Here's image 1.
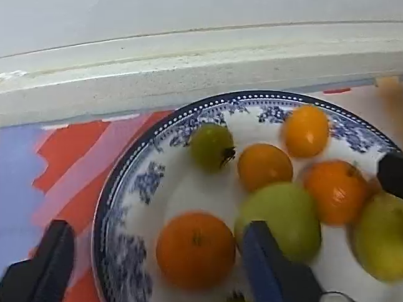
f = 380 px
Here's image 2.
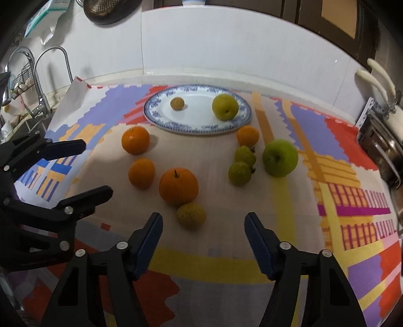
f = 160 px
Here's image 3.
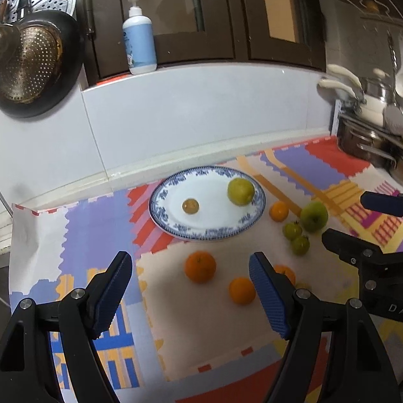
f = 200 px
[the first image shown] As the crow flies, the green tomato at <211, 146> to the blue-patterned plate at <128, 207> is 0.06 m.
